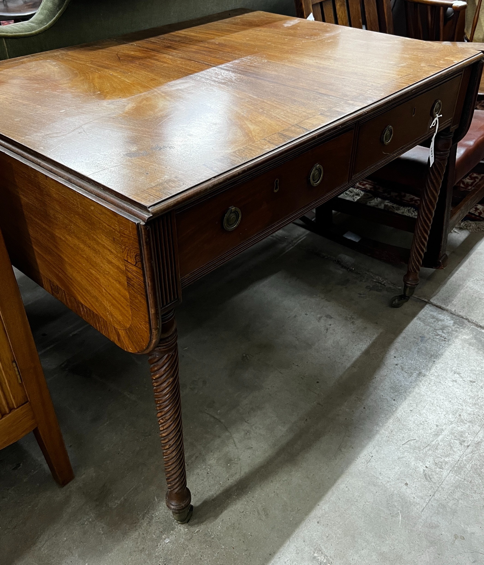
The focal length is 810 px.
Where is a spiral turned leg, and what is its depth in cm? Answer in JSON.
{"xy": [171, 418], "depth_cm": 171.3}
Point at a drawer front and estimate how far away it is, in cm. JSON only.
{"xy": [259, 203], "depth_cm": 163.0}
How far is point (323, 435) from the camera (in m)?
2.088
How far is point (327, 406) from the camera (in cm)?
217.8
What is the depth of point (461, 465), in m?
2.010
